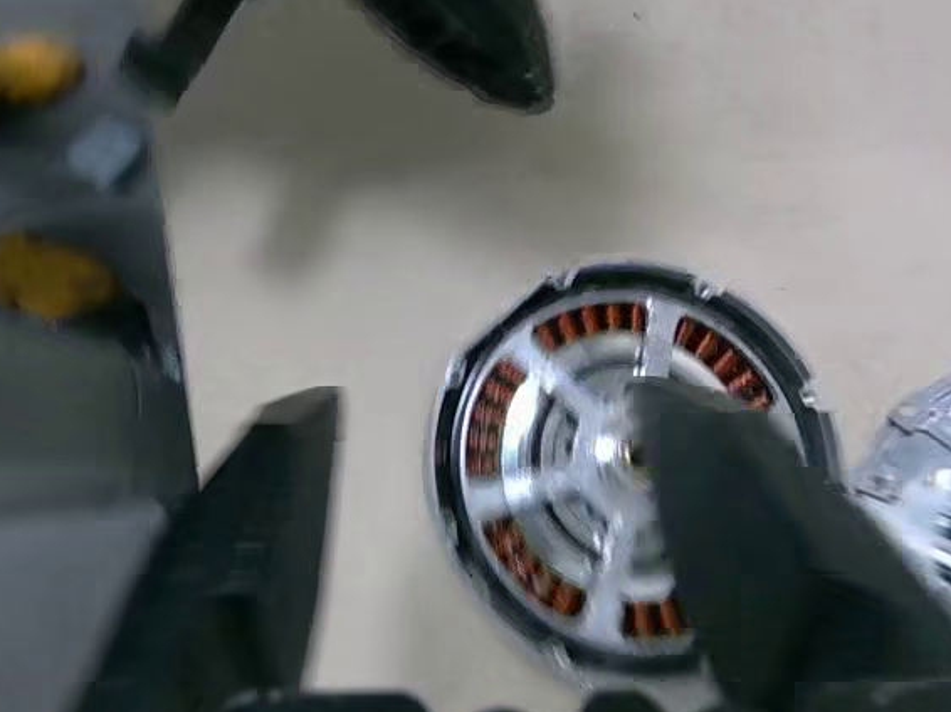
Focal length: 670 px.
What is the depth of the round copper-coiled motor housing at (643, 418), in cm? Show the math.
Real size ≈ 9.8 cm
Opposite edges: (496, 613), (735, 297)
Size in pixels = √((735 - 496)² + (613 - 297)²) = 396 px
Depth = focal length · real size / size in pixels = 670 · 9.8 / 396 = 16.6 cm
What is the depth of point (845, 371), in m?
0.18
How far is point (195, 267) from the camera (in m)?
0.18
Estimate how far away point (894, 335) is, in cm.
18.7
